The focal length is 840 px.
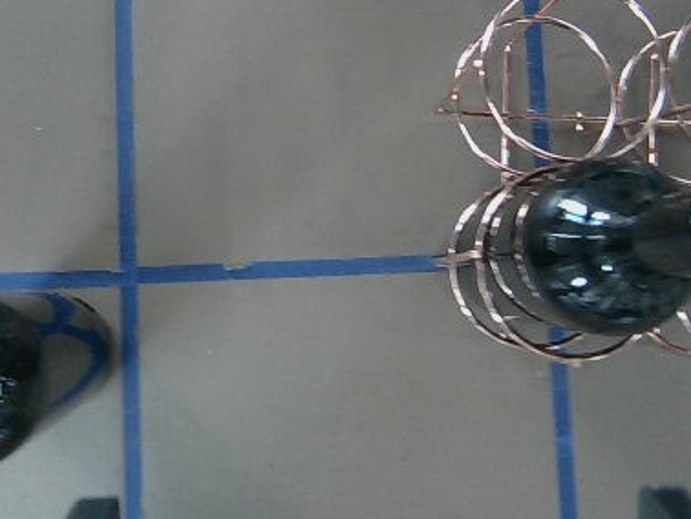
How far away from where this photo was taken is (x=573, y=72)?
1.638ft

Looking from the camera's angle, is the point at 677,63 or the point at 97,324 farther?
the point at 677,63

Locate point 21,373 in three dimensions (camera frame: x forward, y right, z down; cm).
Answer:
(32.6, -12.5, 4.4)

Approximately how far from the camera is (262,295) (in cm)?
48.7

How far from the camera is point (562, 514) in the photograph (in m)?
0.50

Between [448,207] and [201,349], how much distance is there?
0.538 ft

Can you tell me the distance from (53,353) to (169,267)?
127 mm

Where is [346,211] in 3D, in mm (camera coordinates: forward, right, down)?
(490, 0, -28)

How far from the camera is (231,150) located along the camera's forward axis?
1.595 ft

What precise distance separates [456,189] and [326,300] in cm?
10.0

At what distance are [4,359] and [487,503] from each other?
0.949ft

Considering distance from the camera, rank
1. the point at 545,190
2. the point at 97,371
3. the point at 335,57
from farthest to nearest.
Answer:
the point at 335,57, the point at 97,371, the point at 545,190

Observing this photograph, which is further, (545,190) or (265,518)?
(265,518)

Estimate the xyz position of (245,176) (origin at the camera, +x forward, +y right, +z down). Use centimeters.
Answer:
(48.7, -5.8, -4.8)

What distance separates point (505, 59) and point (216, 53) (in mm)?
170

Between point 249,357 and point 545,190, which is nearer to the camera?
point 545,190

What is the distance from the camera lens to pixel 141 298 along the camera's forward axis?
482mm

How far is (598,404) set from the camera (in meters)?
0.50

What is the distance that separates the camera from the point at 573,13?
0.50 metres

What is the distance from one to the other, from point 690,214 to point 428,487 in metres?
0.29

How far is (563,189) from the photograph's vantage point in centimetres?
34.1

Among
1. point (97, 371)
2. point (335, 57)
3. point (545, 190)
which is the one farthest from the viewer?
point (335, 57)

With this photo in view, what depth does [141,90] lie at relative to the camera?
483 mm
